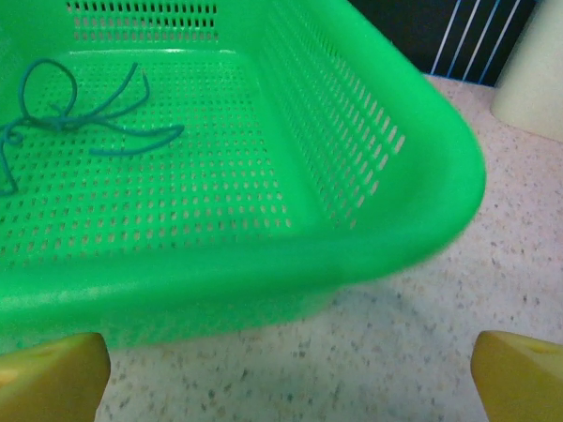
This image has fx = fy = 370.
Which is nearest the camera out of point column 92, row 337 and point column 472, row 420? Point column 92, row 337.
Which is nearest the camera out of point column 214, row 293 and point column 199, row 381? Point column 214, row 293.
Which is nearest the camera out of point column 331, row 338 and point column 94, row 2? Point column 331, row 338.
Range to point column 210, row 223? Use centimeters. A rough figure will do. 21 centimetres.
